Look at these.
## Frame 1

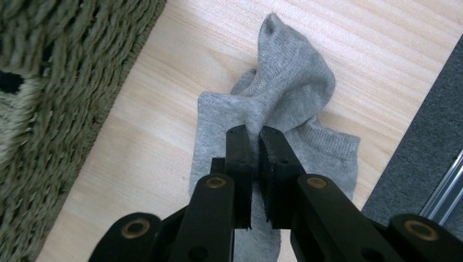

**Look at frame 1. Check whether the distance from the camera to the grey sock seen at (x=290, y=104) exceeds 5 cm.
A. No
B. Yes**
B. Yes

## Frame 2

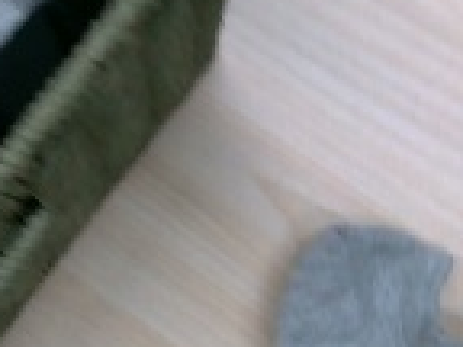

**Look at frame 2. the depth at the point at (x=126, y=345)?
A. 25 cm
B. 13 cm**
A. 25 cm

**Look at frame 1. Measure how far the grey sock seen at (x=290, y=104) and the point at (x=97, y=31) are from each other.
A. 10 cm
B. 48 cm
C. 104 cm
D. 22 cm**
A. 10 cm

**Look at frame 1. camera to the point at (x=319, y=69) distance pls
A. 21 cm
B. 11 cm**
B. 11 cm

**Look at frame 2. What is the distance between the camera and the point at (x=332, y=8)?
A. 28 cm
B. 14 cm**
A. 28 cm

